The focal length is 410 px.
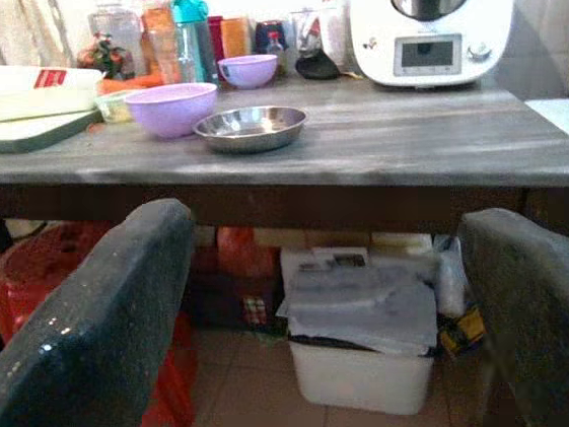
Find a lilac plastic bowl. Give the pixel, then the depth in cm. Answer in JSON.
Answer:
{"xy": [171, 108], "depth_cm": 56.6}

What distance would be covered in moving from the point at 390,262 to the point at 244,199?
2.060 ft

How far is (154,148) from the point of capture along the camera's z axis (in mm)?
573

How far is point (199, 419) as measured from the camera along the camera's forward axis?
100.5 centimetres

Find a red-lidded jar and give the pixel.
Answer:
(157, 21)

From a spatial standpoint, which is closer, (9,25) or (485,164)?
(485,164)

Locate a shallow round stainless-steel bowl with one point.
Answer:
[250,128]

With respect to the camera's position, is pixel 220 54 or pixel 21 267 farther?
pixel 220 54

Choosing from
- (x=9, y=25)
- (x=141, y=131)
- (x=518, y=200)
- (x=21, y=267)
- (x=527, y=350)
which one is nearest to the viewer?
(x=527, y=350)

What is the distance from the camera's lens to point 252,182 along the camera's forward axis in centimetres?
46.3

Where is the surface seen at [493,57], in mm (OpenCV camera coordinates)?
(363, -271, 701)

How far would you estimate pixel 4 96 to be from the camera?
2.347 ft

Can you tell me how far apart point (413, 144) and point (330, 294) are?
0.54 m

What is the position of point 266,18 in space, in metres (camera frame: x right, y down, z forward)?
(-0.046, -0.485, 1.007)

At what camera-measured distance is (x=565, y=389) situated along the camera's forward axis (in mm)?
66

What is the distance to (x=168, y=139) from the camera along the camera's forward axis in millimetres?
607

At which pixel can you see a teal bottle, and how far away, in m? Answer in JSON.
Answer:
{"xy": [192, 21], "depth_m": 0.812}

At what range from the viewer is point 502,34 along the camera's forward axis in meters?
0.70

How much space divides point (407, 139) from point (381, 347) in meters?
0.52

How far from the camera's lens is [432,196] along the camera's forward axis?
0.43 meters

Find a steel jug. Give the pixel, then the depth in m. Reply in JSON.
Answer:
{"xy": [430, 16], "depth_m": 0.746}

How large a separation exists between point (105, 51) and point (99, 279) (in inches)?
43.17

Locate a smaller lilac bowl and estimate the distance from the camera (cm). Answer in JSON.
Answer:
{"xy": [249, 68], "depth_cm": 88.6}
